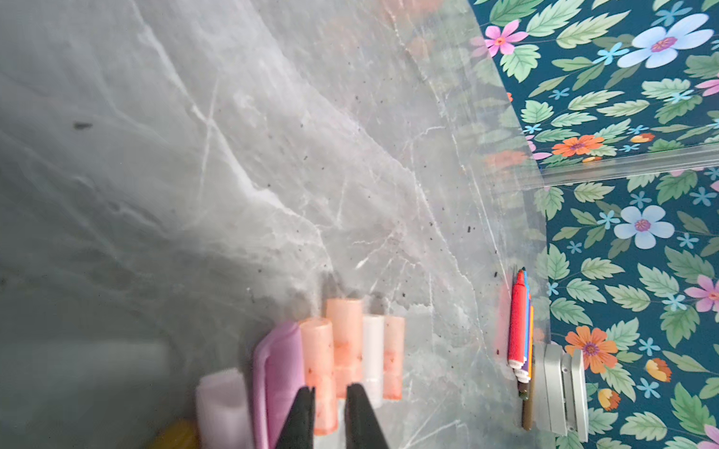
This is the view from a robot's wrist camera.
Which sits closer to the camera, the surface at x=598, y=251 or the surface at x=133, y=269, in this frame?
=> surface at x=133, y=269
Determine the additional camera distance of the surface at x=571, y=215 over the surface at x=527, y=428. Use cm.
=> 36.2
Please report the distance between the lens and the surface at x=567, y=23. Use cm.
=> 42.8
I wonder if the surface at x=356, y=266 is further away from the camera than the surface at x=15, y=105. True or false?
=> True
How far is it from the surface at x=571, y=215 over to the surface at x=133, y=269 in cm?
=> 91.1
Let me check the distance from the surface at x=527, y=428 to the surface at x=598, y=251. Use cm.
=> 48.6
